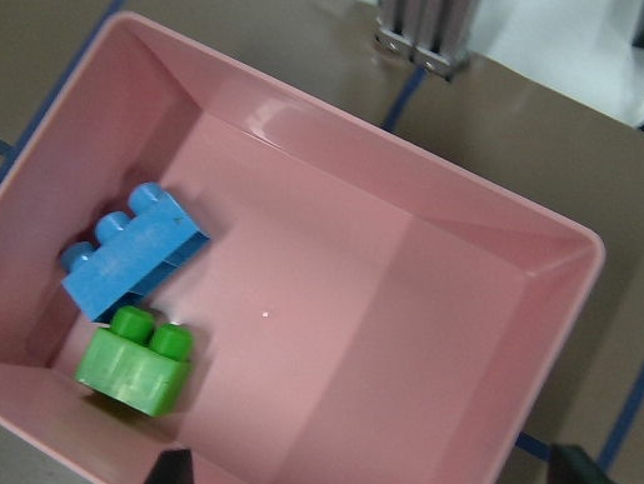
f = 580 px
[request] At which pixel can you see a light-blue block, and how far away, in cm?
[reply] [128, 257], 39.7 centimeters
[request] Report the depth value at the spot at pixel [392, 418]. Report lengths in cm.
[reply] approximately 39.6 centimeters
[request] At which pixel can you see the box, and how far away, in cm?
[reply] [334, 151], 38.5 centimeters
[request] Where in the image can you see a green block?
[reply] [136, 369]
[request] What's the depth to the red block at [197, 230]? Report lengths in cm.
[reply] There isn't a red block in this view.
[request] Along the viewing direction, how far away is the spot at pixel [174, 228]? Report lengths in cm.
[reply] approximately 39.8 centimeters
